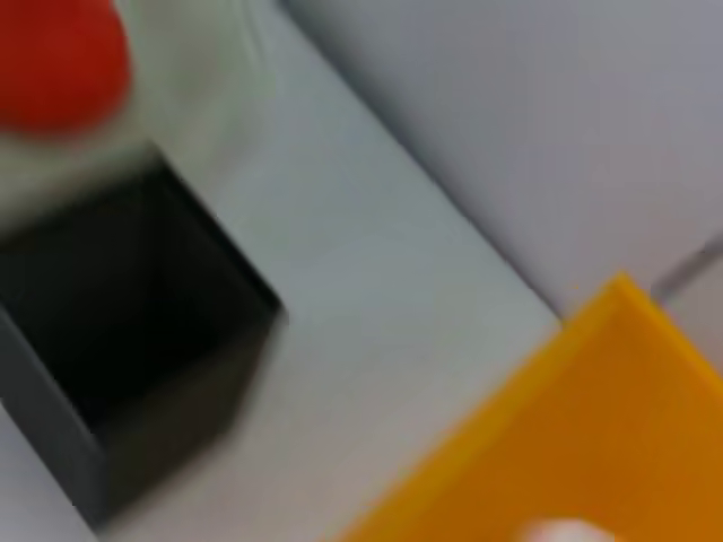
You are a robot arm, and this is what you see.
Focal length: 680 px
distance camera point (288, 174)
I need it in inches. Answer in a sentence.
The distance between the lens and point (288, 174) is 15.4 inches.
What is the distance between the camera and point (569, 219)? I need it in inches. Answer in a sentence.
Point (569, 219) has a depth from the camera of 15.5 inches.
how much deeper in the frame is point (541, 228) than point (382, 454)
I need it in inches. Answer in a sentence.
Subtracting the depth of point (382, 454) from that of point (541, 228) gives 3.3 inches.
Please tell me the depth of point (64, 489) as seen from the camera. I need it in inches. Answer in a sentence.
From the viewpoint of this photo, point (64, 489) is 10.5 inches away.
